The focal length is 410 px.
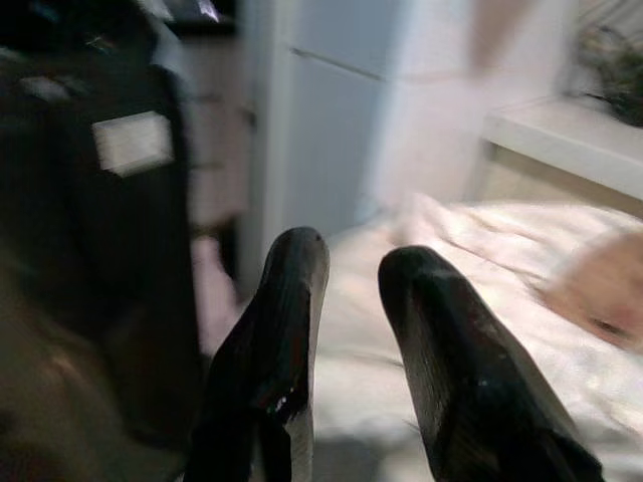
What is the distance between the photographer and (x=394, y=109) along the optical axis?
1.081ft

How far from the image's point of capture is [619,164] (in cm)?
40.5

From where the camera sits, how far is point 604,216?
35.3 cm

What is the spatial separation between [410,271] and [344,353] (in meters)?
0.154

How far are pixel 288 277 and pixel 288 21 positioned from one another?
0.357 metres

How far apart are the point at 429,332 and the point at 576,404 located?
263 mm

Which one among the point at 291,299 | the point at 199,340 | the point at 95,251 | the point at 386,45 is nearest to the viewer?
the point at 291,299

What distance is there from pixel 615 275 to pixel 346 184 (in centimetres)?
25.1

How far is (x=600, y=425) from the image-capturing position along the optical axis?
25.7 centimetres

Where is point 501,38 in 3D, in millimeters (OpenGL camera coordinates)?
(175, 182, -380)

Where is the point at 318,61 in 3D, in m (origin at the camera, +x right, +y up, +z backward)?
(0.001, 0.153, -0.365)

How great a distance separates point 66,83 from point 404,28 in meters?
0.270

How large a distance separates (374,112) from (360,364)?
21.2 centimetres

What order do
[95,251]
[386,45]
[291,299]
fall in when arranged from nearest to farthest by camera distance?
[291,299] < [386,45] < [95,251]

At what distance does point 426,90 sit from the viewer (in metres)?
0.339

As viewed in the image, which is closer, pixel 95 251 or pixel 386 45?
pixel 386 45

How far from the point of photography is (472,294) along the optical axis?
0.074 meters

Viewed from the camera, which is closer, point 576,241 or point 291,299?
point 291,299

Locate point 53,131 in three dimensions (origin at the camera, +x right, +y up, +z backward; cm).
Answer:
(-21.8, 8.3, -33.5)

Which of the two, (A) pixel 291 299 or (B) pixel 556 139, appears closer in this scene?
(A) pixel 291 299

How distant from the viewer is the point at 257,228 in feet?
1.636

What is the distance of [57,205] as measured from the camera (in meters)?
0.365

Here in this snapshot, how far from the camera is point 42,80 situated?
0.316 m
